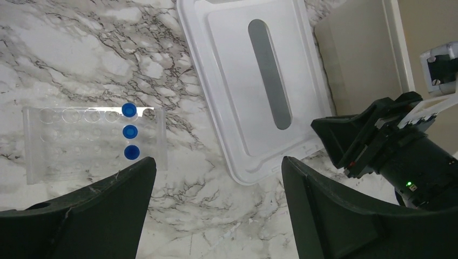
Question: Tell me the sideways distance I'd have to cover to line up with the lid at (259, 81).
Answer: 53 mm to the right, more or less.

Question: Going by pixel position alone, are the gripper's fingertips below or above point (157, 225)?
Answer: In the photo, the gripper's fingertips are above point (157, 225).

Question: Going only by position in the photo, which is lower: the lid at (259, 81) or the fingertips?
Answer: In the photo, the fingertips appear lower than the lid at (259, 81).

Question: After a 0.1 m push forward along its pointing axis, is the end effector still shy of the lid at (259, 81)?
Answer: yes

